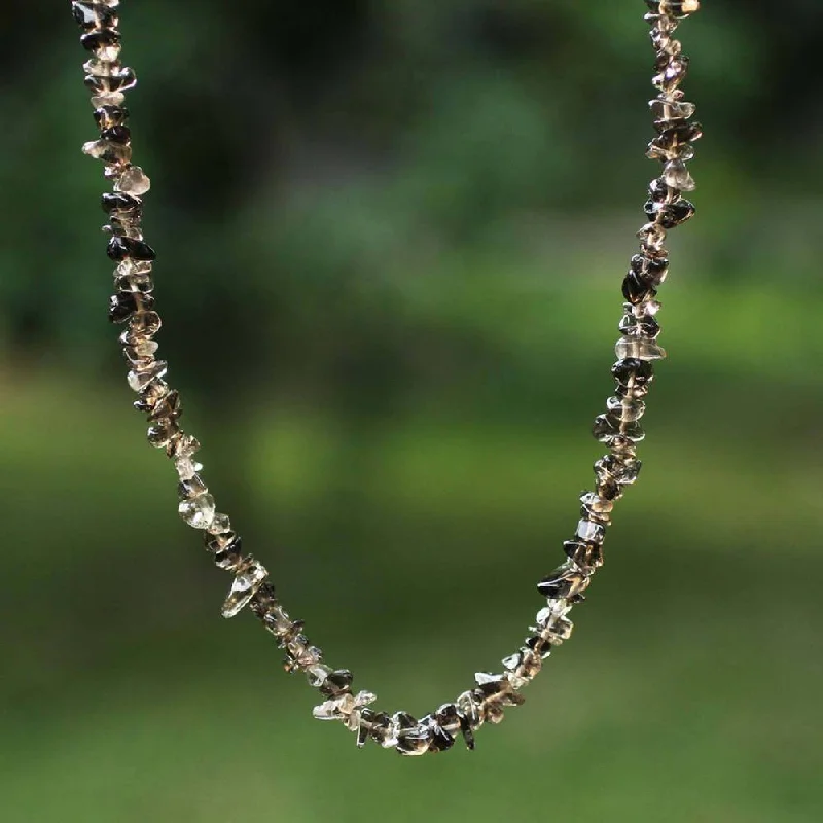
camera to the translucent pale bead near 243,585 distance pls
a. 36.3 cm
b. 70.0 cm
c. 135.0 cm
d. 260.4 cm
a. 36.3 cm
